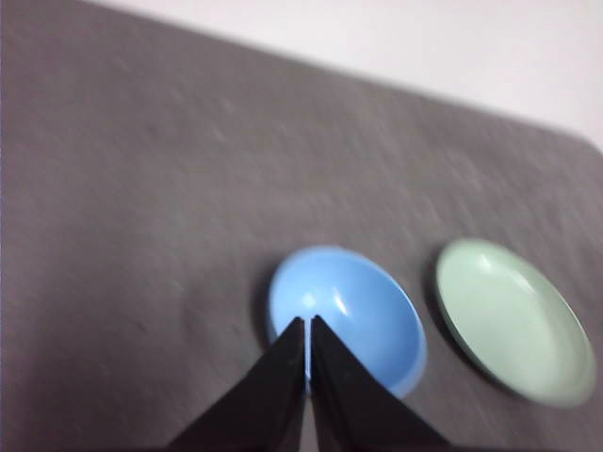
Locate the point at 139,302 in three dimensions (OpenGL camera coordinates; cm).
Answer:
(-13.4, -6.1, -34.2)

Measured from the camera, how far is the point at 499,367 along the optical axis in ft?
1.458

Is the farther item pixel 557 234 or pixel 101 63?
pixel 557 234

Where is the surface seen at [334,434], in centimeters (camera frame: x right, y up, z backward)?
(0.5, -4.0, -8.2)

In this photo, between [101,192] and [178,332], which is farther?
[101,192]

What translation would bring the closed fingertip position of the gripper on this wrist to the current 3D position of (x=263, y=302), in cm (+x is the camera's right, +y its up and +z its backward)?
(-4.2, -4.0, -26.6)

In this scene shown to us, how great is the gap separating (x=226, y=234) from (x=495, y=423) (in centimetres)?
31.3

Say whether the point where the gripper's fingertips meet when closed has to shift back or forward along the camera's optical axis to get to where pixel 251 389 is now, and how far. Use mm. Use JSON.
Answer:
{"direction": "back", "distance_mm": 40}

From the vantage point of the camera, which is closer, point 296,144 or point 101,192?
point 101,192

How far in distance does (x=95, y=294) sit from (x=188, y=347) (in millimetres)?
83

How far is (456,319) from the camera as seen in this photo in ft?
1.519

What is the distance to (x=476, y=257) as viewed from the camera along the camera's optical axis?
539mm

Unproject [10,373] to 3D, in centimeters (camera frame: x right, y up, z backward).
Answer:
(-19.2, -9.5, -27.6)

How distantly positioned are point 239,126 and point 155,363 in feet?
1.067

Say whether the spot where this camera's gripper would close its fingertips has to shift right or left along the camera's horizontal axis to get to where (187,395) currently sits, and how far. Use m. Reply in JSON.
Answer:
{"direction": "left", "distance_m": 0.088}

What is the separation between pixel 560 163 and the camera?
91.5 cm

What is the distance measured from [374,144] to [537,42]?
42.4 cm

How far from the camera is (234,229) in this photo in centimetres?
43.1

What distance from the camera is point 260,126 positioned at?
0.565 metres

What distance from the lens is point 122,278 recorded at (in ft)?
1.149

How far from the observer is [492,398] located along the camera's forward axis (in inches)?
16.61

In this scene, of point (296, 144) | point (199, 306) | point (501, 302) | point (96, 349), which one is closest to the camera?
point (96, 349)

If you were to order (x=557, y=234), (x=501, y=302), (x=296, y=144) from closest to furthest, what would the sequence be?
(x=501, y=302) → (x=296, y=144) → (x=557, y=234)

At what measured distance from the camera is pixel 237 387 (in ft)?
0.276

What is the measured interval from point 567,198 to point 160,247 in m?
0.753

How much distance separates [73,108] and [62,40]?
13.3cm

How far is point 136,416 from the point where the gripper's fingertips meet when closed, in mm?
226
